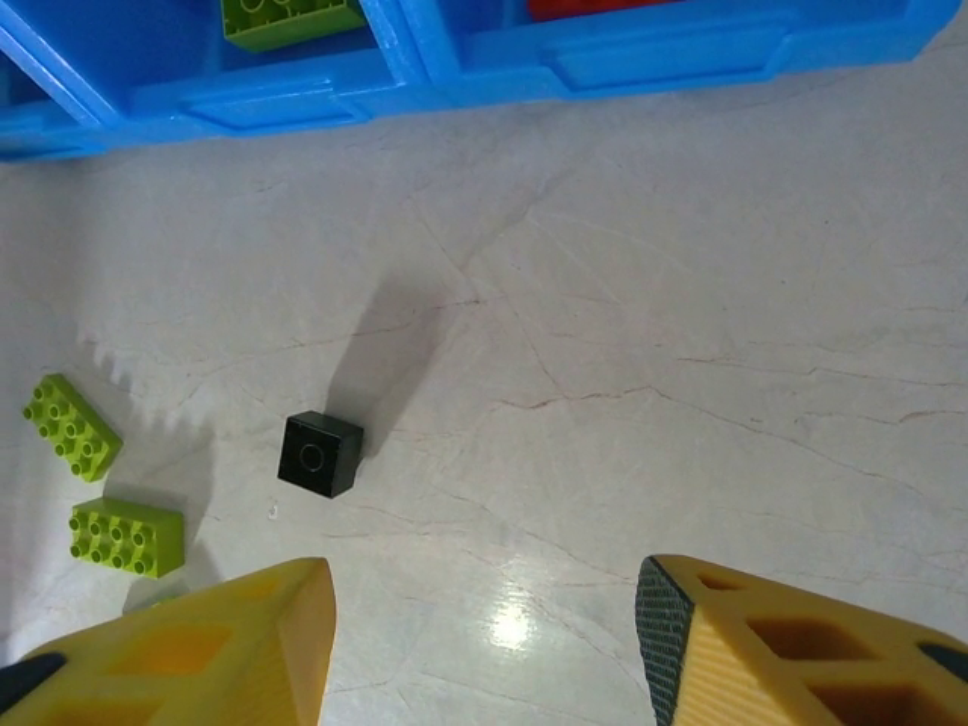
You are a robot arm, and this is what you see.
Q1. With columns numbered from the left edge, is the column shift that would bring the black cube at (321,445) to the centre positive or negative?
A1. Positive.

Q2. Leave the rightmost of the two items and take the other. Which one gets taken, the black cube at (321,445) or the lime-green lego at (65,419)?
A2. The lime-green lego.

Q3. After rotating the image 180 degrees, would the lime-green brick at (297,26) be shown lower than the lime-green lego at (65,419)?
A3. Yes.

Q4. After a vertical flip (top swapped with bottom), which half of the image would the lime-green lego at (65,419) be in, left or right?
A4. Left.

